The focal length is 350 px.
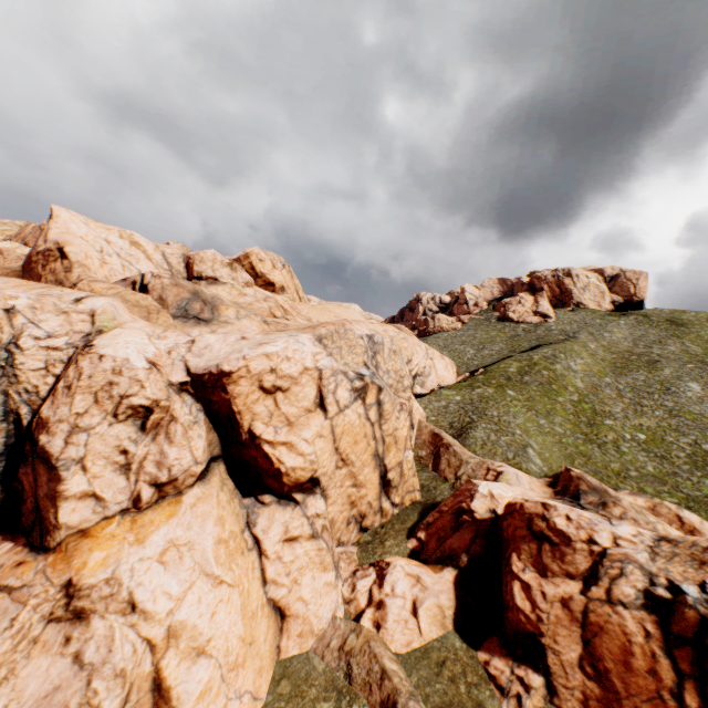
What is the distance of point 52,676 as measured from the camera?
40.2 feet

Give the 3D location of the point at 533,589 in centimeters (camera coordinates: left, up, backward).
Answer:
(-900, -1177, -1772)

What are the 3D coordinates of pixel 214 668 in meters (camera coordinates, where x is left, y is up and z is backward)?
(5.74, -12.90, -14.51)

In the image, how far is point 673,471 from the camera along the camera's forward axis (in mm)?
34750

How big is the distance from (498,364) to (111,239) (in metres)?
53.3

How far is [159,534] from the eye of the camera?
54.0 ft

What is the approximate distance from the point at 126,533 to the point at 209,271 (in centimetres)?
3154

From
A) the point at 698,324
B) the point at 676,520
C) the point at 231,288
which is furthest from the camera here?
the point at 698,324

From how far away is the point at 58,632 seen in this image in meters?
13.3

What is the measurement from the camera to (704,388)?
50500 millimetres

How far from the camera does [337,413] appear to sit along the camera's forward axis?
77.2 ft

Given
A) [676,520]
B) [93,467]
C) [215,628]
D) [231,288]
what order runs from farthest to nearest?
[231,288]
[676,520]
[93,467]
[215,628]

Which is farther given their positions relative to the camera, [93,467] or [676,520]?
[676,520]

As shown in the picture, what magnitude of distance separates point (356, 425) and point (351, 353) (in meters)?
5.49

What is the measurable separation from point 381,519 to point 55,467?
68.7ft

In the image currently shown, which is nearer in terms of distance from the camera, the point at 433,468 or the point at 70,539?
the point at 70,539

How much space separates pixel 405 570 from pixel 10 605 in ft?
60.4

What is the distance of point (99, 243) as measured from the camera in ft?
112

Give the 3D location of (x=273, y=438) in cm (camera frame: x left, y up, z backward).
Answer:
(470, -496, -2073)

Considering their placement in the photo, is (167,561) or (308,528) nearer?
(167,561)

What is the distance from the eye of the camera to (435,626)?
18797 mm

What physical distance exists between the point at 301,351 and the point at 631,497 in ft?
92.3

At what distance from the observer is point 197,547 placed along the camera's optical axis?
17.1 metres
